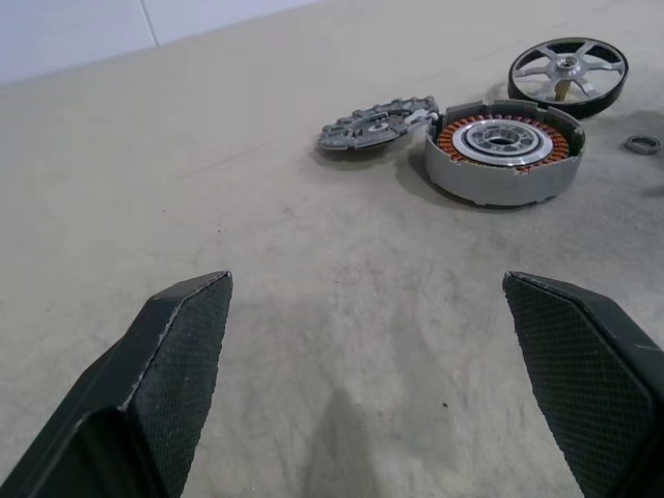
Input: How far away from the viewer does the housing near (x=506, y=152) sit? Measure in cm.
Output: Around 23 centimeters
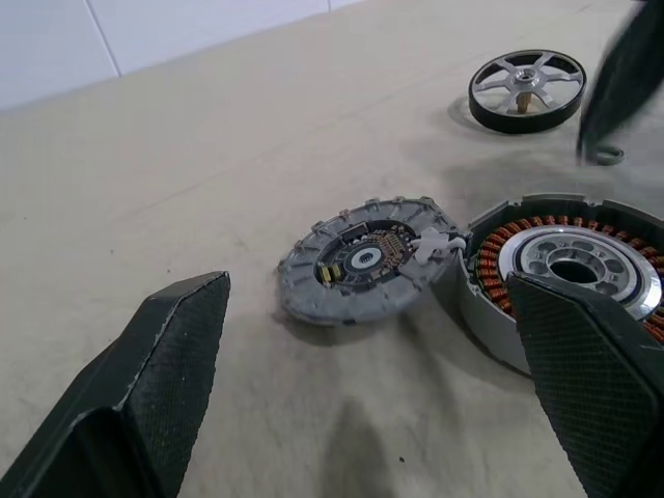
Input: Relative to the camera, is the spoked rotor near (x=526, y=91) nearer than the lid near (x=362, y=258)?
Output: No
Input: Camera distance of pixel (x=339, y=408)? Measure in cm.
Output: Around 15 centimeters
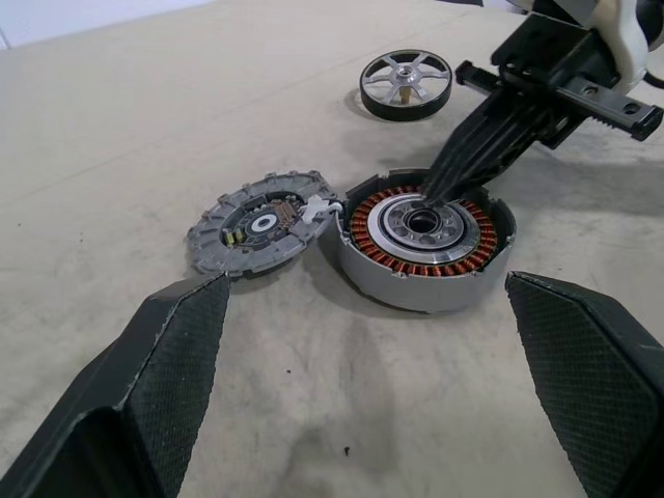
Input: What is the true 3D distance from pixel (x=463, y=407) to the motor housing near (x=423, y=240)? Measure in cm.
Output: Around 8 centimeters
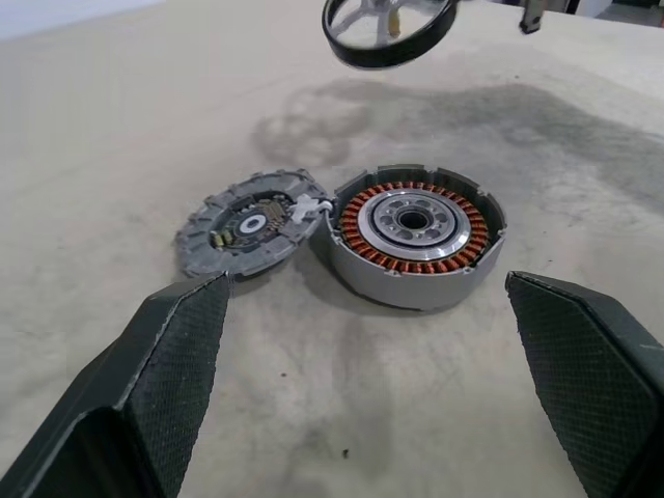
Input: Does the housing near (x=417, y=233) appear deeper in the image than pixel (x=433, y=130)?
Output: No
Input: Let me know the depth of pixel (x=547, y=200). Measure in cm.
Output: Around 26 centimeters
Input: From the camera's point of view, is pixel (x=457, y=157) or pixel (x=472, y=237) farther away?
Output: Pixel (x=457, y=157)
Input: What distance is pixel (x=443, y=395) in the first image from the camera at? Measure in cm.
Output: Around 15 centimeters
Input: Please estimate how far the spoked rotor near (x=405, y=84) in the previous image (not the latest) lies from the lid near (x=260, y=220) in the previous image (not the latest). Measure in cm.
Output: Around 18 centimeters
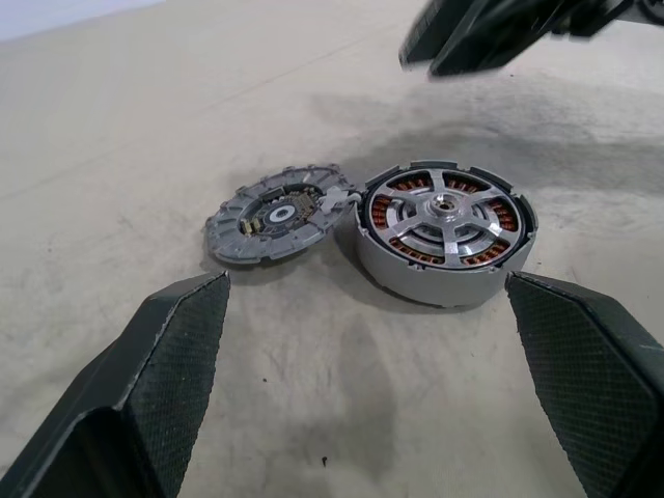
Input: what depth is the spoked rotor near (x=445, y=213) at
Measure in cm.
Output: Around 20 centimeters
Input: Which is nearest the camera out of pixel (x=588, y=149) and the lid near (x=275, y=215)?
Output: The lid near (x=275, y=215)
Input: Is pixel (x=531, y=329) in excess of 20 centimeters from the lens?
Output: No
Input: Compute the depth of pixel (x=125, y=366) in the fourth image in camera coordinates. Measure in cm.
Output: Around 6 centimeters
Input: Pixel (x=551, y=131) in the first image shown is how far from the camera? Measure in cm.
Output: Around 24 centimeters
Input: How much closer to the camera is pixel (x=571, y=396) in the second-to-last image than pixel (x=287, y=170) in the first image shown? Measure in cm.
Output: 20 centimeters
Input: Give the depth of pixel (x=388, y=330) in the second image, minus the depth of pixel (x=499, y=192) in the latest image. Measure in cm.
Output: -3 centimeters
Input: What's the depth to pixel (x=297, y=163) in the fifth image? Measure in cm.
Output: Around 30 centimeters
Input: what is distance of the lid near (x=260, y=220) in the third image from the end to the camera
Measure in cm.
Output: Around 24 centimeters
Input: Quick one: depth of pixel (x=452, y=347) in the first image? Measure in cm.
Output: Around 17 centimeters
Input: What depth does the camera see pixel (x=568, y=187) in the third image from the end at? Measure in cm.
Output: Around 27 centimeters
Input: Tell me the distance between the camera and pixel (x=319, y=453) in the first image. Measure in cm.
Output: Around 14 centimeters
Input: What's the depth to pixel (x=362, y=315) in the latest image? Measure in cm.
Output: Around 20 centimeters
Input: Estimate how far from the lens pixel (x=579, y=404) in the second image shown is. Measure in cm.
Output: Around 7 centimeters
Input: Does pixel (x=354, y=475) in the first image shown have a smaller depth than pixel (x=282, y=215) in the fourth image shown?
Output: Yes
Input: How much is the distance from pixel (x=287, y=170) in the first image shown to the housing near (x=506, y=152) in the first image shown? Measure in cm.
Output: Around 14 centimeters
